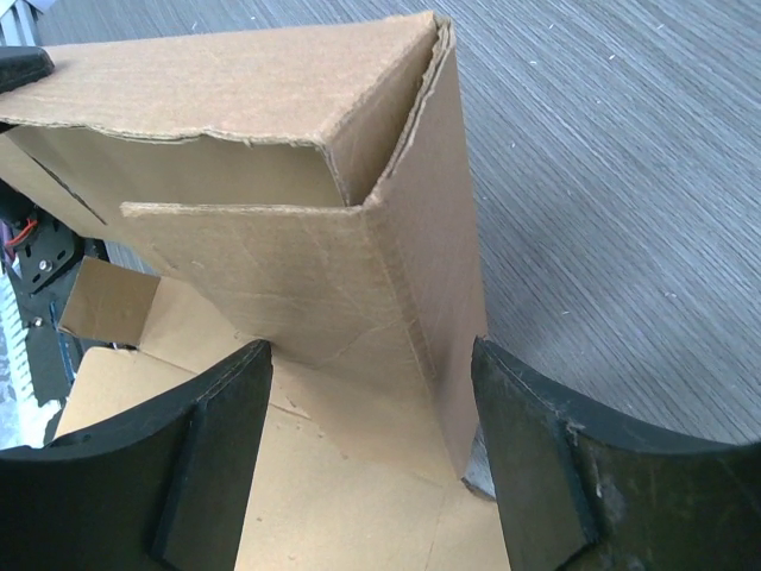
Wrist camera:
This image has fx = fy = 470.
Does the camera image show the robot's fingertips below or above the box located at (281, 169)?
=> below
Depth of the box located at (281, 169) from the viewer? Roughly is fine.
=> 84 mm
